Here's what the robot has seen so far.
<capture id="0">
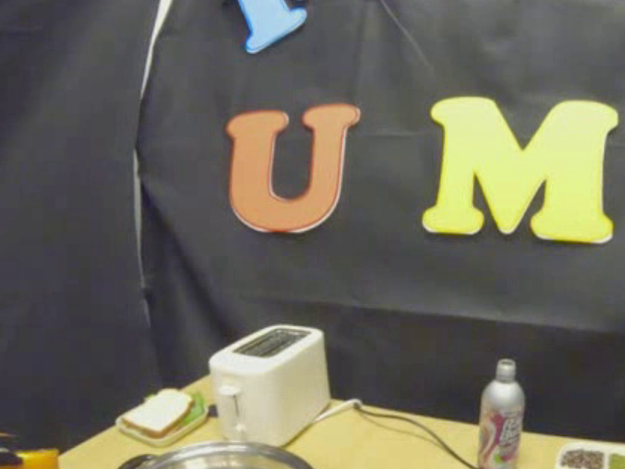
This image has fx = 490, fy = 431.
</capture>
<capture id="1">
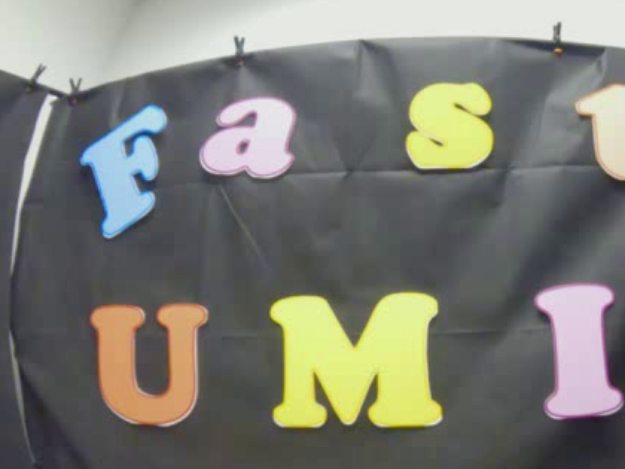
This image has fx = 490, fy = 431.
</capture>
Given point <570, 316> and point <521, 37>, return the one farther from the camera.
point <521, 37>

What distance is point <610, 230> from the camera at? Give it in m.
0.893 m

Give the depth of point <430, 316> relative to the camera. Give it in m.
0.946 m

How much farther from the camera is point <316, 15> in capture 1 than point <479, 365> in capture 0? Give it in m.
0.516 m

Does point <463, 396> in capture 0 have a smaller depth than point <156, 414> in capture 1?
yes

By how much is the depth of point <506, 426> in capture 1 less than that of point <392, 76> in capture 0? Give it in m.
0.139 m

